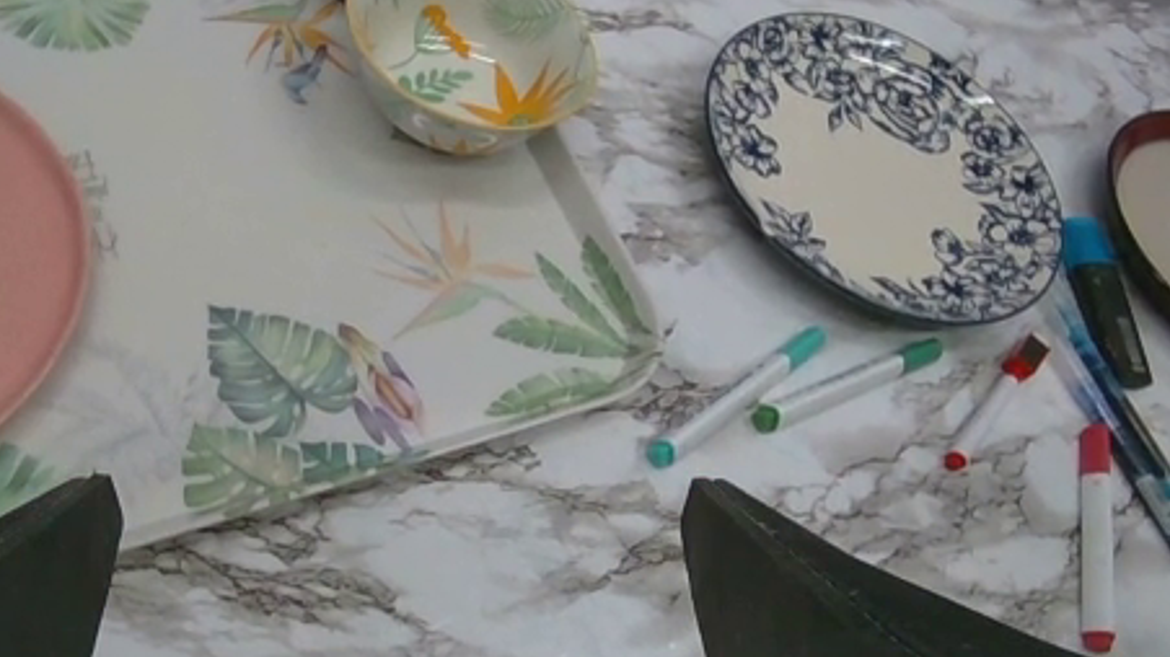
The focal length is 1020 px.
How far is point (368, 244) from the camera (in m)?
0.461
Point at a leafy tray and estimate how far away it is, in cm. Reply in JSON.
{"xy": [257, 182], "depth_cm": 46.1}
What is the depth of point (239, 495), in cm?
39.1
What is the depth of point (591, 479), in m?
0.439
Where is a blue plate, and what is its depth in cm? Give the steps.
Location: (876, 159)
Edges: (715, 57), (1053, 283)
Size in the image = sqrt((1053 - 715)^2 + (283 - 57)^2) = 407 px
Physical size: about 21.7 cm
Distance = focal length * physical size / size in the image = 1020 * 21.7 / 407 = 54.4 cm
